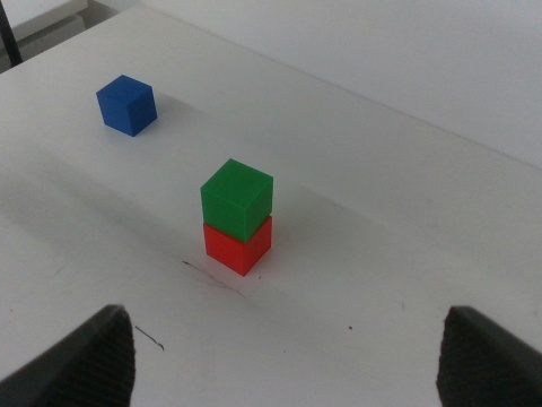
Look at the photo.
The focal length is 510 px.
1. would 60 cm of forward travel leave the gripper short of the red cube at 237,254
Nope.
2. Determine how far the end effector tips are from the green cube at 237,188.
Approx. 35.5 cm.
